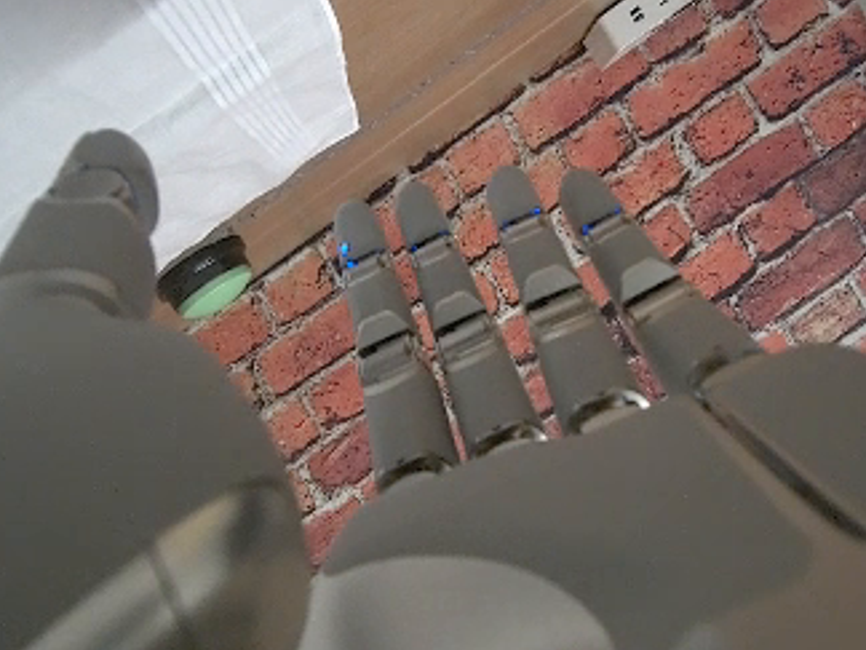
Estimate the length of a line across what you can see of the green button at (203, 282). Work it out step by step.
Actual size ≈ 7.6 cm
Opposite edges: (166, 301), (247, 261)
Size in pixels = √((247 - 166)² + (301 - 261)²) = 90 px
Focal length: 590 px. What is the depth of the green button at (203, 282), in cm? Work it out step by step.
Depth = focal length × actual size / size in pixels = 590 × 7.6 / 90 = 49.8 cm
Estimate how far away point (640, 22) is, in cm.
69.9
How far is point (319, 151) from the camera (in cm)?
45.9
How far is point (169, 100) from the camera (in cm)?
26.7
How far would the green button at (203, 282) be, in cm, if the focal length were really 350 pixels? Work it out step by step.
Depth = focal length × actual size / size in pixels = 350 × 7.6 / 90 = 29.6 cm
